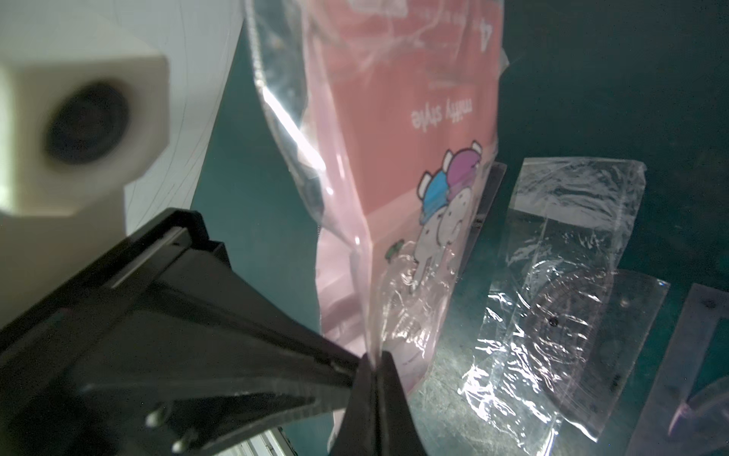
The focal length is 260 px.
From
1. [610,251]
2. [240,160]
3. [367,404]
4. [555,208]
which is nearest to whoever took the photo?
[367,404]

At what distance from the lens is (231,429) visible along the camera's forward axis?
0.096m

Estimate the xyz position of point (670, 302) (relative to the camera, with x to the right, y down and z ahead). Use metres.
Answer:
(0.175, 0.042, 0.147)

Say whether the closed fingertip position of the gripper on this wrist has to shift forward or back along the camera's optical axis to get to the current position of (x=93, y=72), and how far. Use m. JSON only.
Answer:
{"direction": "back", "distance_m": 0.050}

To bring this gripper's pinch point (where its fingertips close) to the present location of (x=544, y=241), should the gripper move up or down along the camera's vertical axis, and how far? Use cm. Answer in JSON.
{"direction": "up", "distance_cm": 3.9}

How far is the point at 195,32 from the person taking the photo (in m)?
0.503

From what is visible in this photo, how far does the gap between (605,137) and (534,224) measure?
0.230ft

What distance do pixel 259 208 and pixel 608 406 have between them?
442mm

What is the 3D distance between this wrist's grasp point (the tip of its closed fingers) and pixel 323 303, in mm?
34

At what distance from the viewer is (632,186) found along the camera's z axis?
16.4 centimetres

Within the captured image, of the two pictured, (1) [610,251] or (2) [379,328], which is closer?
(2) [379,328]

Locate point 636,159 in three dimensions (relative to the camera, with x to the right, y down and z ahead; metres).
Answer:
(0.174, -0.039, 0.165)

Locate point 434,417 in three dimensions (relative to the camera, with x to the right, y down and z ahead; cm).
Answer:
(5.6, 15.0, 21.4)

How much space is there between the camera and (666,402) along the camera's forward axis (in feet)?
0.469

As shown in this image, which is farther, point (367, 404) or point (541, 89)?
point (541, 89)

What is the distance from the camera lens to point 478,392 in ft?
0.647

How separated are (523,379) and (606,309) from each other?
0.228 feet

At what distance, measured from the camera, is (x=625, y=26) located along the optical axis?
7.01 inches

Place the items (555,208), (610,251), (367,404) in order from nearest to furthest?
1. (367,404)
2. (610,251)
3. (555,208)

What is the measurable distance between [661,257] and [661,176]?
4.6cm

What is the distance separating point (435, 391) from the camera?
21.6cm

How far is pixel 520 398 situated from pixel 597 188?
0.479ft

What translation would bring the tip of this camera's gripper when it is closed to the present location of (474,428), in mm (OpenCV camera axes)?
(77, 95, 101)

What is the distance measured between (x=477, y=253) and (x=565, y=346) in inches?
3.14

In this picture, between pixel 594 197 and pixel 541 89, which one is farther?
pixel 541 89

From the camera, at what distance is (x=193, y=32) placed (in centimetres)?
50.1

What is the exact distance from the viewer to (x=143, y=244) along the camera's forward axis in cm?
8.2
